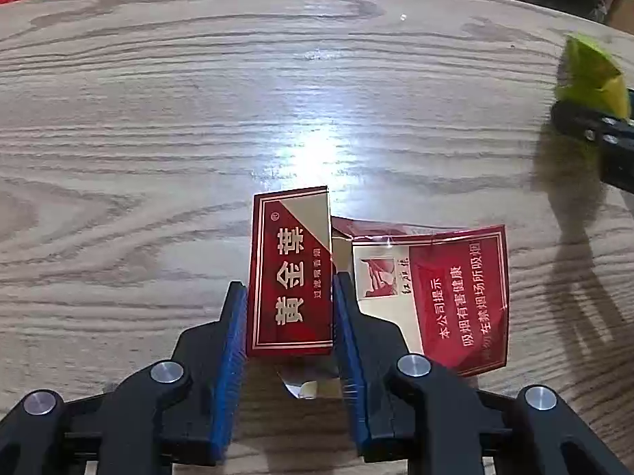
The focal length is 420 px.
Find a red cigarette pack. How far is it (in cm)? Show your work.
Pixel: (291, 225)
Opposite edges: (250, 272), (331, 272)
Size in the image = 331 - 250 = 81 px
True size ≈ 2.5 cm
Distance from the camera = focal length · true size / size in the image = 420 · 2.5 / 81 = 13.0 cm
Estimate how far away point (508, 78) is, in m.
0.245
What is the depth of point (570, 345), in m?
0.154
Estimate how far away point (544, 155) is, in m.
0.212
